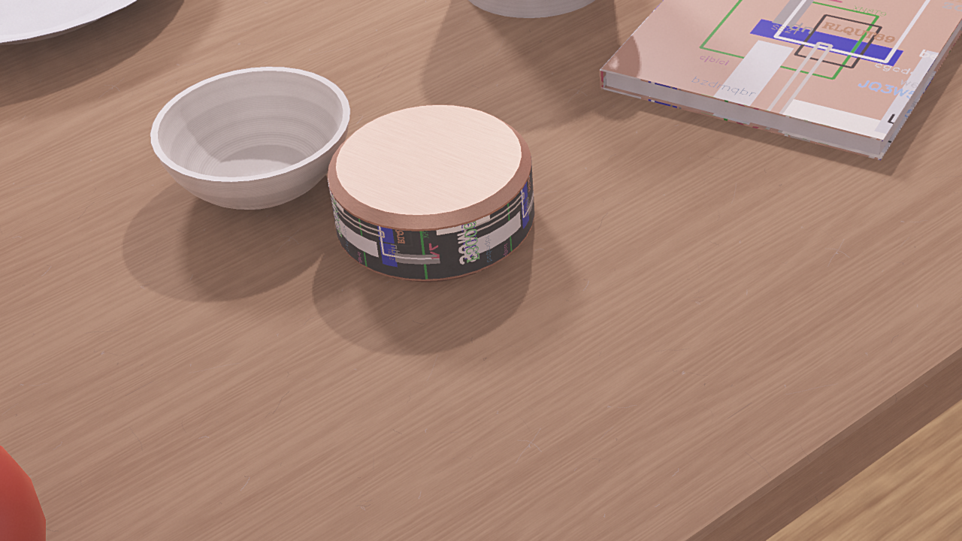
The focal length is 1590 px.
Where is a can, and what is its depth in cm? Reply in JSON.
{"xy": [432, 193], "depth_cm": 64.0}
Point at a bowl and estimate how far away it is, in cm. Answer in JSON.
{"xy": [252, 136], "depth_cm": 72.9}
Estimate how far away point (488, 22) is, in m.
0.804
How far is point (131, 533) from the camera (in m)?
0.559
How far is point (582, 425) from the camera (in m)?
0.583
